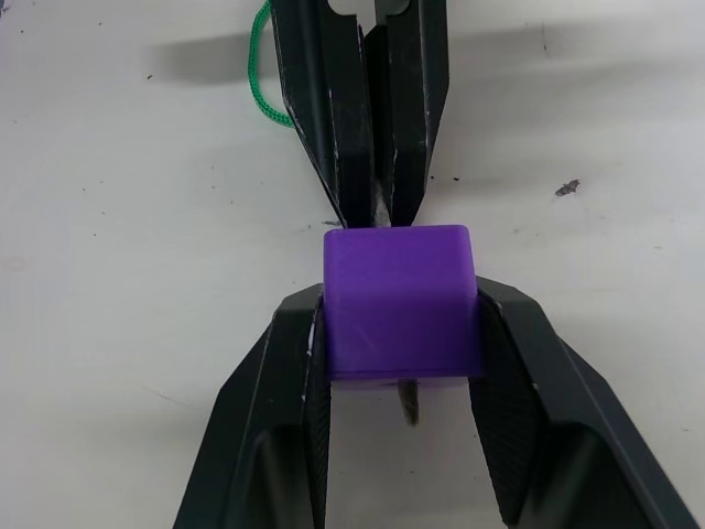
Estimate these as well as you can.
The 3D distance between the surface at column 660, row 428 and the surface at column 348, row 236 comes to 3 in.
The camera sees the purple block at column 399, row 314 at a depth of 3 in.
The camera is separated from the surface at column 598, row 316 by 4 in.
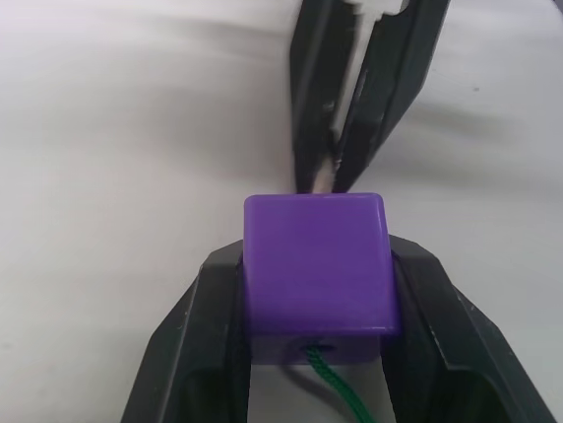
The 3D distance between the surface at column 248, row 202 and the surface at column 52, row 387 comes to 2 in.
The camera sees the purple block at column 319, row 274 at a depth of 3 in.
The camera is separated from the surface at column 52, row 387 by 3 in.
